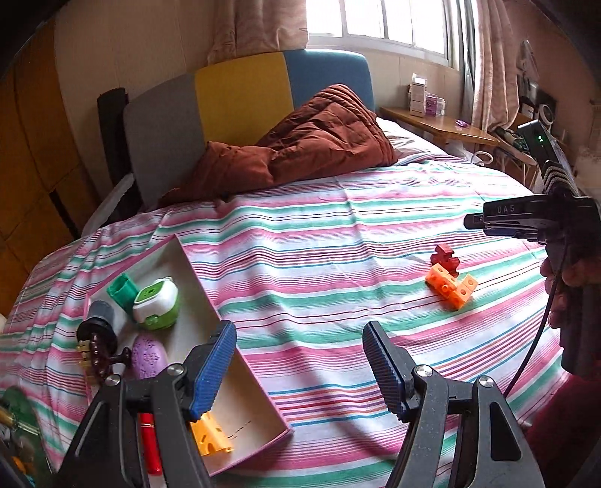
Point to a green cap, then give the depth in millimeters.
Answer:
(122, 291), 204 millimeters

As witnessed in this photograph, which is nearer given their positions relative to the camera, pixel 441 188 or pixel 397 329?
pixel 397 329

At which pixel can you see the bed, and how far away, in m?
(338, 240), 0.313 m

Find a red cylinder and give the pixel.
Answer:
(150, 443)

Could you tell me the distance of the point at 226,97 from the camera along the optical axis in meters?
0.71

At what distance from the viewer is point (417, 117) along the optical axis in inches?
34.13

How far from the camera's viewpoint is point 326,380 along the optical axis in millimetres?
173

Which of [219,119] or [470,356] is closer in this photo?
[470,356]

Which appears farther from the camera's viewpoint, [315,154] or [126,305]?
[315,154]

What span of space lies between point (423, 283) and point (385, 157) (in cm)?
36.6

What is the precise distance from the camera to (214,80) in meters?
0.67

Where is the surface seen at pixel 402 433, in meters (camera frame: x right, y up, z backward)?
(0.085, -0.139, -0.135)

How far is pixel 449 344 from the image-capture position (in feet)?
0.62

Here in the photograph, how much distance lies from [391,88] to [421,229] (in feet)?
4.09

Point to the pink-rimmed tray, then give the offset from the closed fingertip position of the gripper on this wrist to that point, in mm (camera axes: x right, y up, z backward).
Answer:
[193, 313], offset (-119, -23, -108)

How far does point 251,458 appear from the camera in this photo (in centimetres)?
13.4

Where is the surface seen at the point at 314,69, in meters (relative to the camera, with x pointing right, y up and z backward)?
(0.065, 0.799, -0.703)

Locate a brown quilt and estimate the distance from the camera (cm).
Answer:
(301, 146), 41.3 cm

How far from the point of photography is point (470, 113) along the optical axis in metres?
1.03

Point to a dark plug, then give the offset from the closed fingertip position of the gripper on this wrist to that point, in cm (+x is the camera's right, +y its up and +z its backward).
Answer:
(107, 326), offset (-22.3, -4.1, -6.3)

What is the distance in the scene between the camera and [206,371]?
76 mm

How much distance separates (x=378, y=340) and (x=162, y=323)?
0.21 m
